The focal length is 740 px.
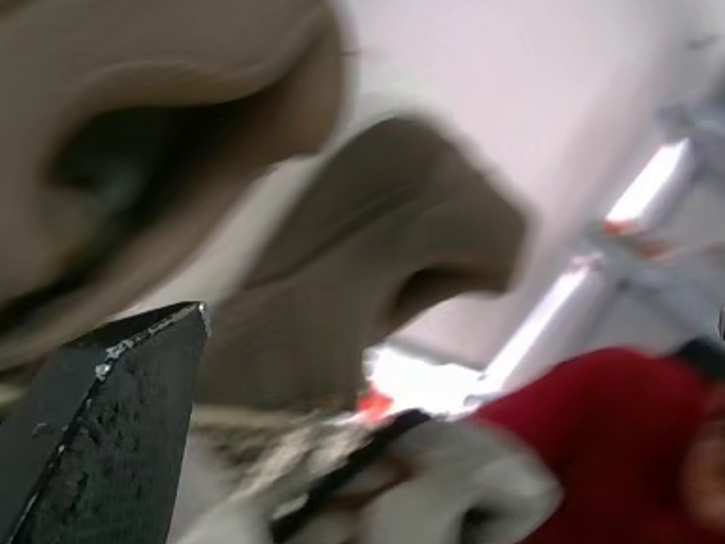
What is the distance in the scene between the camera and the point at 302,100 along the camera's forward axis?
14.7 centimetres

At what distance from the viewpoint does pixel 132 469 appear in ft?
0.257

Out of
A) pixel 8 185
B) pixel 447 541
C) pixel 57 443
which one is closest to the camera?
pixel 57 443

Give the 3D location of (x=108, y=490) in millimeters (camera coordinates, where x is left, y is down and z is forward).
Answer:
(24, 21, 72)

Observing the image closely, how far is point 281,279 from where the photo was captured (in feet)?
0.789

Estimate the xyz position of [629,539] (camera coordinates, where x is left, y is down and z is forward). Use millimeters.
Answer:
(-298, 297, 810)

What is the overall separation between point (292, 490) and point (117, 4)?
172mm

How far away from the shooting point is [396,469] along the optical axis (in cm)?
24.6

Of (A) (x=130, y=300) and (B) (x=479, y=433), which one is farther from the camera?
(B) (x=479, y=433)

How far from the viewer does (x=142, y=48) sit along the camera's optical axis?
0.129m

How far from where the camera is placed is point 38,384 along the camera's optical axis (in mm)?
74

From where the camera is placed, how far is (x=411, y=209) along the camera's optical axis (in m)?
0.244

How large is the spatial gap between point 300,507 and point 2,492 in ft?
0.644

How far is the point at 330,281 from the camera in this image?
23.7 centimetres

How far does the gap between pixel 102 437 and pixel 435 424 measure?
0.695ft

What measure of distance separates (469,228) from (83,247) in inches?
5.25

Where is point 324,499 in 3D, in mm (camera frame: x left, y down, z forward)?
(12, 76, 247)

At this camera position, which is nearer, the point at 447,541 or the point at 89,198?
the point at 89,198

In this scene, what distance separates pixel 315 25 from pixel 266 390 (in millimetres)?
129

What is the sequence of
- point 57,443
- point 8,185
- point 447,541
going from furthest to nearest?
1. point 447,541
2. point 8,185
3. point 57,443

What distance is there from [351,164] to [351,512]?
114 mm

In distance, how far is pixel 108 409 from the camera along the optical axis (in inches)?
2.87

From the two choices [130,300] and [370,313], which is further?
[370,313]
